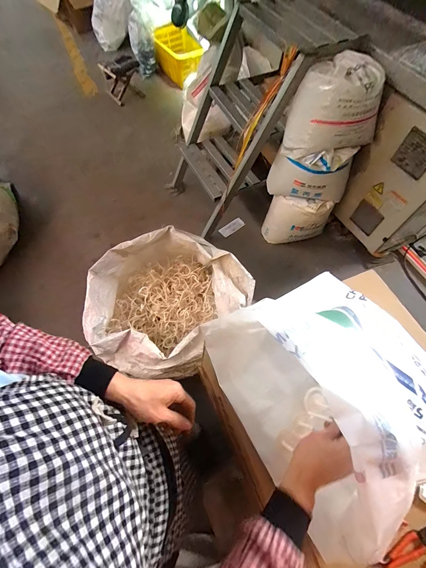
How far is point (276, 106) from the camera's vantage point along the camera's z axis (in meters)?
0.923

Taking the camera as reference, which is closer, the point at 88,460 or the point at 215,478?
the point at 88,460

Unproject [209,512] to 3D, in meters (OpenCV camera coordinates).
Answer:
(-0.016, 1.001, 1.111)

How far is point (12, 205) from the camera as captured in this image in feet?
4.372

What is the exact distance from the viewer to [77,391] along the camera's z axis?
304 millimetres

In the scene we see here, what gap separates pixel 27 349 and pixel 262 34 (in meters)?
1.397

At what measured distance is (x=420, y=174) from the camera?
0.920 m

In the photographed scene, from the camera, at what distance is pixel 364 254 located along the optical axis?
147.5 cm

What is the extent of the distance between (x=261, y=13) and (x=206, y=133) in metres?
0.557

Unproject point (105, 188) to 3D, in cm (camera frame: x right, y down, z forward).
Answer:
(-87.7, -78.3, 207.0)

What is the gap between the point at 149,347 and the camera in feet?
3.436

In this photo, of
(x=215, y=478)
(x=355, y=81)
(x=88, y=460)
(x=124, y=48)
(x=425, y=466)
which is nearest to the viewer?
(x=88, y=460)

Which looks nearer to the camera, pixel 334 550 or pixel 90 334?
pixel 334 550

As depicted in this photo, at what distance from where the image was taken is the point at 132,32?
120.8cm

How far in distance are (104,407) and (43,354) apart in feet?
0.374

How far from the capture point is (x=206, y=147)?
5.048ft

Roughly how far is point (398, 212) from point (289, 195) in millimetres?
483

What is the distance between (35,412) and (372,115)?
1.137 metres

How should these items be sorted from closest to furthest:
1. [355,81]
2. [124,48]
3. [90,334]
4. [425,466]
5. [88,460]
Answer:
1. [88,460]
2. [425,466]
3. [355,81]
4. [90,334]
5. [124,48]

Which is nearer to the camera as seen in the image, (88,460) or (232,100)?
(88,460)

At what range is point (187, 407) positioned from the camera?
0.418m

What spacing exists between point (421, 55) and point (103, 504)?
47.74 inches

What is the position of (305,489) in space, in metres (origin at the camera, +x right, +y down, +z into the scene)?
(0.135, 0.300, 0.370)
